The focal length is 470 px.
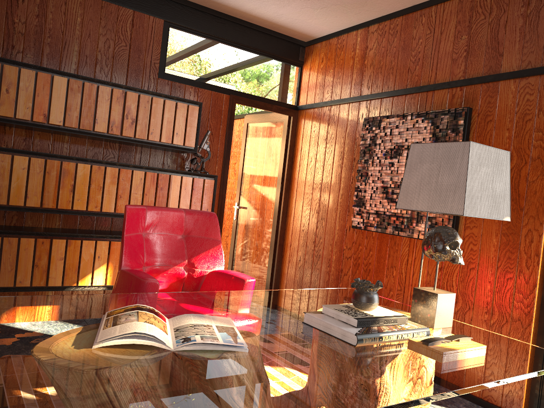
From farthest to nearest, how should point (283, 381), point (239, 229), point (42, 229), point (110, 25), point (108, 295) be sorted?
point (239, 229) → point (110, 25) → point (42, 229) → point (108, 295) → point (283, 381)

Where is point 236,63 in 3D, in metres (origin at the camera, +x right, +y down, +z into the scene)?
(-0.31, -1.23, 4.13)

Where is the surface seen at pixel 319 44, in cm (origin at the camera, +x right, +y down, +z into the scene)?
(43, -147, 433)

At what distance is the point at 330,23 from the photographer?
12.9 ft

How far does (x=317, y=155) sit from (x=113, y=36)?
1.91m

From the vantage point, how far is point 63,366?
1103mm

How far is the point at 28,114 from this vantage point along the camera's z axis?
2.95 meters

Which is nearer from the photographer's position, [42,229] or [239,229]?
[42,229]

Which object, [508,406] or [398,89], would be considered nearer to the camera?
[508,406]

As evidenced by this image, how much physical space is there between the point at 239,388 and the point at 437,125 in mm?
2509

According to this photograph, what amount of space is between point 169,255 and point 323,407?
1.84m

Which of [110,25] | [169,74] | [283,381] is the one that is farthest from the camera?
[169,74]

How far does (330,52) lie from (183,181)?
1.78 m

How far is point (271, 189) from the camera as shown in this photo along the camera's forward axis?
4.64 meters

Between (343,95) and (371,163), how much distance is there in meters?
0.75

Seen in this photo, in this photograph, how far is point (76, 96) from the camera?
310cm

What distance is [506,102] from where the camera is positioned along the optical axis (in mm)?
2800

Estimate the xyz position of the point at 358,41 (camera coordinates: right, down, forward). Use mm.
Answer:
(714, -1343, 3898)

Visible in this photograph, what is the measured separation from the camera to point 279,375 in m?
1.20

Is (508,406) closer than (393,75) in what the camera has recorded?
Yes

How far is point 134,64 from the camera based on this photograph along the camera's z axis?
142 inches

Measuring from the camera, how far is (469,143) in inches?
67.7

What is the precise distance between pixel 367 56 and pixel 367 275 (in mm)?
1743
